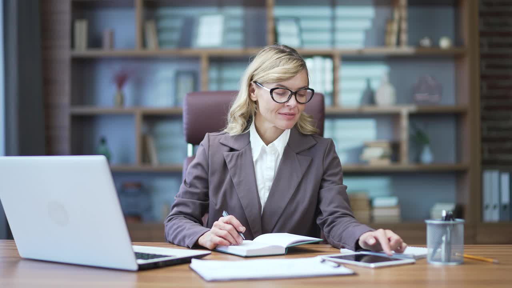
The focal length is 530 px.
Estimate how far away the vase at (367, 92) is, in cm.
360.9
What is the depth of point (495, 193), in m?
3.426
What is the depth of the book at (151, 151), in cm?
357.4
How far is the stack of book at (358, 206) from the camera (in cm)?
348.8
